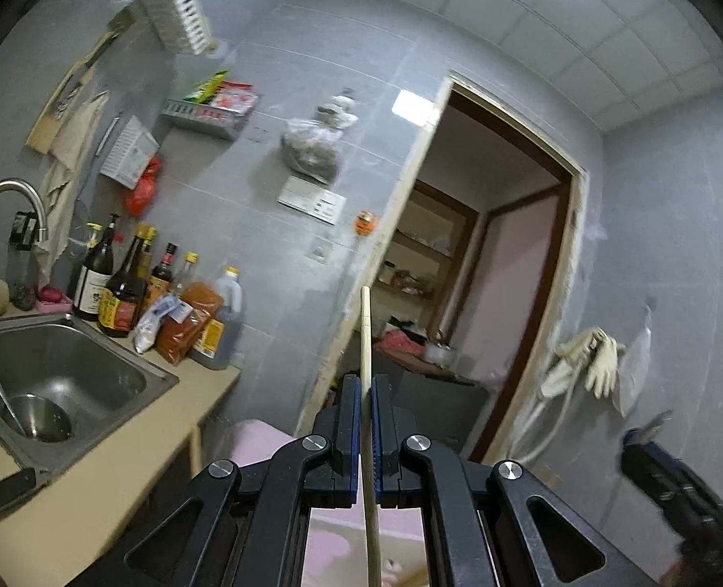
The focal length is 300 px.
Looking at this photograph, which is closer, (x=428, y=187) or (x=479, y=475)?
(x=479, y=475)

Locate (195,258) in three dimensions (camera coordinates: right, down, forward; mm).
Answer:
(-443, -99, 710)

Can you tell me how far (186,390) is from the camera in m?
0.491

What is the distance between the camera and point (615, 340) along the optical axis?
0.740m

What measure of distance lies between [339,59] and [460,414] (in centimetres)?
157.0

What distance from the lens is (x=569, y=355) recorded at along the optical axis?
836 mm

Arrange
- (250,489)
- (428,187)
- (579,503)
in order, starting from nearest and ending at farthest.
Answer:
1. (250,489)
2. (579,503)
3. (428,187)

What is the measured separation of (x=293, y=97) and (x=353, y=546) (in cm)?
103.7

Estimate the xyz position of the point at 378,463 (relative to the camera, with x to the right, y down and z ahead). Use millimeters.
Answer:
(5, 46, 72)

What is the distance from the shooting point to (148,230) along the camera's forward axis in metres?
0.558

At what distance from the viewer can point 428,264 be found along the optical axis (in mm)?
2294

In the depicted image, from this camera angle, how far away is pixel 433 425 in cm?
124.4

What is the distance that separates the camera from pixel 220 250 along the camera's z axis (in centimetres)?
74.8

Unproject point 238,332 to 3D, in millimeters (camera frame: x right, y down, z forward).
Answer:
(-332, 104, 759)

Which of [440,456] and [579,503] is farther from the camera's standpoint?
[579,503]

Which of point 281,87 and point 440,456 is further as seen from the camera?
point 281,87

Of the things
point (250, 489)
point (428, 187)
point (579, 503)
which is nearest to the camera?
point (250, 489)

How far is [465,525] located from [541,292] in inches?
48.41

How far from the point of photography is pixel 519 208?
5.624ft

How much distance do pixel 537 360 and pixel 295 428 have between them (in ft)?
2.859

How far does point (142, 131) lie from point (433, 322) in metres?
2.036

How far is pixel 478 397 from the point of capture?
4.327ft

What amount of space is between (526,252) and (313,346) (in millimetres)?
1336
